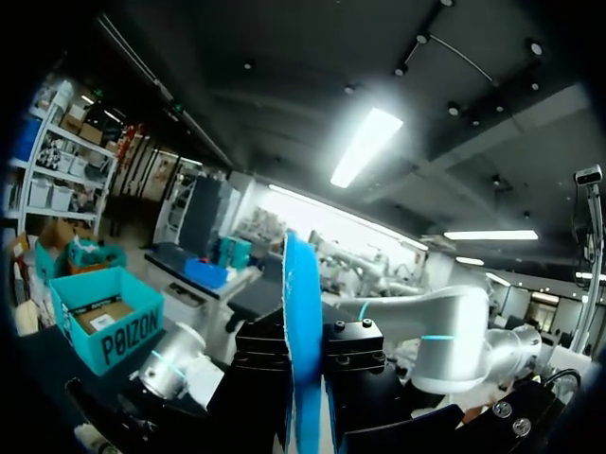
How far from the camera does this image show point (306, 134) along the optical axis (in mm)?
3852

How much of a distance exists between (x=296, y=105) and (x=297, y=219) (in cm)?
426.1

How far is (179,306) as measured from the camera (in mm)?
1405

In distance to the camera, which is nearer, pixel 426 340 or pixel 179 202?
pixel 426 340

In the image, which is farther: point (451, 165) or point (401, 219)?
point (401, 219)

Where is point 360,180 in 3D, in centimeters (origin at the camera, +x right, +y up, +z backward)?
(125.5, 141.2, -497.8)

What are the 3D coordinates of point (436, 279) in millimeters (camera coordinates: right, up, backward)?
(4529, -1652, -6179)

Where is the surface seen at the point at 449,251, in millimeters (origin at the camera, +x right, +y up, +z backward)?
(4903, -600, -5928)

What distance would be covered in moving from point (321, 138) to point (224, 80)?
2.26 metres

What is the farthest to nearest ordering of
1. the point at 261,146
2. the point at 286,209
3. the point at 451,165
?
the point at 286,209
the point at 261,146
the point at 451,165

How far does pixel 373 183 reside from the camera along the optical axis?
488.1 cm

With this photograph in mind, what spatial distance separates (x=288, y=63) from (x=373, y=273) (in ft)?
8.83

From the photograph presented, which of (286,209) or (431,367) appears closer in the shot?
(431,367)

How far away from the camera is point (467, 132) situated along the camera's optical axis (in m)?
1.63

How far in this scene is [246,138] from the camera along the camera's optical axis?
496.2 centimetres

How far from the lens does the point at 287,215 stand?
6.56m

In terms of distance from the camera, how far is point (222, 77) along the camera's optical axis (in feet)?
7.40

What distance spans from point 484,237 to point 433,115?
8.634ft

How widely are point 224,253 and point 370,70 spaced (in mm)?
2607

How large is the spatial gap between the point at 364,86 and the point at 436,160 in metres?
1.47

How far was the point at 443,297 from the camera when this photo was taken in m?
0.25

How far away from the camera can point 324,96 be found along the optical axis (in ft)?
7.92

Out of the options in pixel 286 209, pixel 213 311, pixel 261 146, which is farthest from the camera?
pixel 286 209
